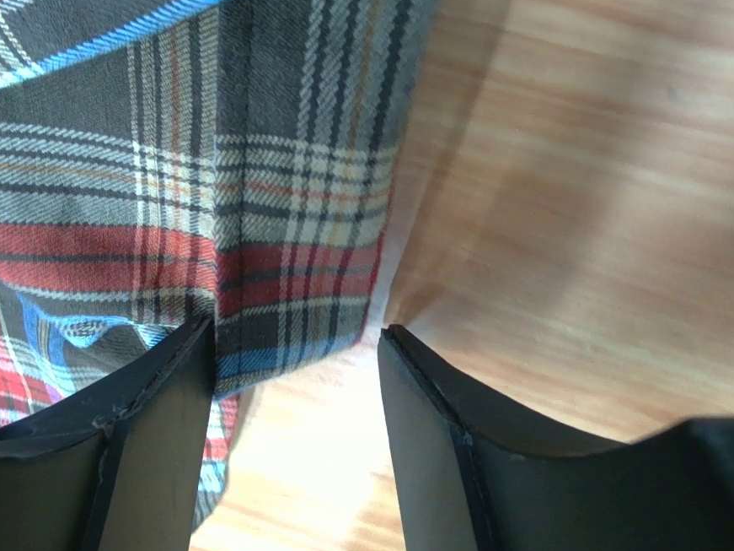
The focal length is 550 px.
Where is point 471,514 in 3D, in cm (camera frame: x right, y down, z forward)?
(1.3, 2.9, 6.9)

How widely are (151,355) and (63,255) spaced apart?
0.054 meters

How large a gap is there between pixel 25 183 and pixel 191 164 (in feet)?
0.156

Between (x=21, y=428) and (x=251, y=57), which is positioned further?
(x=251, y=57)

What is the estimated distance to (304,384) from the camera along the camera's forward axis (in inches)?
7.04

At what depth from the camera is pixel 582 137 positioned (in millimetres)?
115

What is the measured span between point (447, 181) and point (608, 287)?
1.82 inches

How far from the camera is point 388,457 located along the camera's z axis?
19.3 cm

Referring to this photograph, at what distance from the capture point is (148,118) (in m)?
0.118

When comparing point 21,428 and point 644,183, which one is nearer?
point 21,428

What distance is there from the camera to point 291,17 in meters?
0.100

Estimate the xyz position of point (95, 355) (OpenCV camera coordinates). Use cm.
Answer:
(-8.7, 2.6, 16.5)

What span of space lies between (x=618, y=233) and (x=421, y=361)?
0.054m

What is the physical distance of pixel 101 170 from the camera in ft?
0.420

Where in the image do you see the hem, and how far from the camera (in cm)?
(299, 309), 14.1 cm

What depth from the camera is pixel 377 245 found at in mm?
135

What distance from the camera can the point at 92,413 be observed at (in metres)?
0.078

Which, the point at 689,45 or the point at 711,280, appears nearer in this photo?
the point at 689,45
